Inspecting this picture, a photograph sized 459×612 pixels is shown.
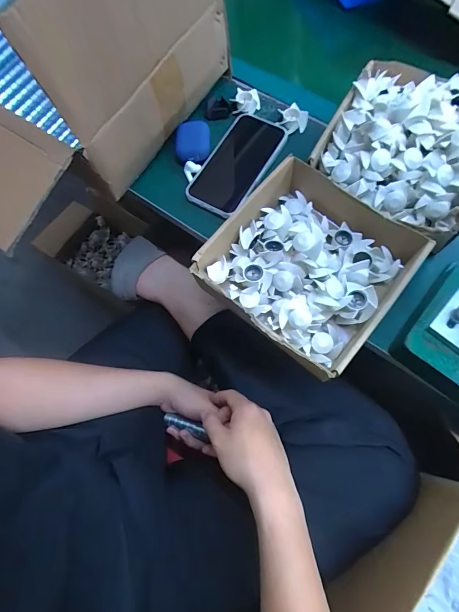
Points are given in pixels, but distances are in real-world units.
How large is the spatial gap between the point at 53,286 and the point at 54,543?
1092 mm

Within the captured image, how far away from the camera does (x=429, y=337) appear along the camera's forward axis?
0.369 metres

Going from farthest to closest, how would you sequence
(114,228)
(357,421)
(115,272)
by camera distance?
1. (114,228)
2. (115,272)
3. (357,421)

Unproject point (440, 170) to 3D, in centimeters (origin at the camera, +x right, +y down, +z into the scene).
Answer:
(23.7, -15.2, 39.2)

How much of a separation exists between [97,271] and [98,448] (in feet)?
2.594

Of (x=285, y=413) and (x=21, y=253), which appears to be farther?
(x=21, y=253)

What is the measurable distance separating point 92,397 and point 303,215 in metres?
0.380

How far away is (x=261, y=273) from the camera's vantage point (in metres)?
0.413

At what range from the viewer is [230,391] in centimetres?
45.2

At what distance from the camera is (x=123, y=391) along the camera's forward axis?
501mm

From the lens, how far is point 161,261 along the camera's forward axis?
23.76 inches

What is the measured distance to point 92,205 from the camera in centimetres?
115.9

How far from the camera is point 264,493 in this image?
33.8 centimetres

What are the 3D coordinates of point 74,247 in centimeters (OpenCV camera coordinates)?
(-52.6, -19.8, 118.3)

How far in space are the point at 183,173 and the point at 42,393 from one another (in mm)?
363

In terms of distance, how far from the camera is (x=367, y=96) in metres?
0.454

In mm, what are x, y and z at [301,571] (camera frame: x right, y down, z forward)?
(64, 233, 306)

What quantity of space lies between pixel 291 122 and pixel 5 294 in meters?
1.208

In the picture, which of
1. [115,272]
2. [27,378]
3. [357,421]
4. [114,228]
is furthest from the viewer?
[114,228]

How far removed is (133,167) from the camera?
0.482 metres

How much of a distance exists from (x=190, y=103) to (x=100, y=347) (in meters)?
0.421

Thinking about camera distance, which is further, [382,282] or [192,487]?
[192,487]
